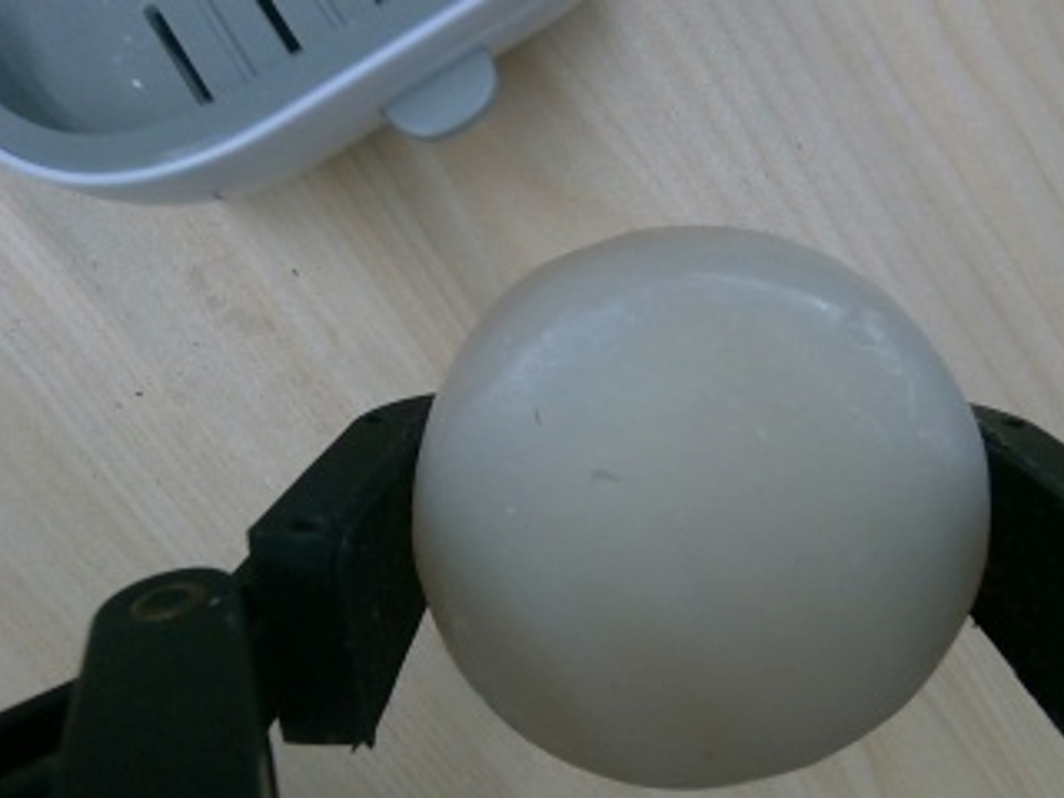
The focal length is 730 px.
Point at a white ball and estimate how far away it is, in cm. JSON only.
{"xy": [703, 483], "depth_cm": 7.3}
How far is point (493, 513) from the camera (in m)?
0.075
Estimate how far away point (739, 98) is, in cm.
16.8
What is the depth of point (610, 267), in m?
0.073
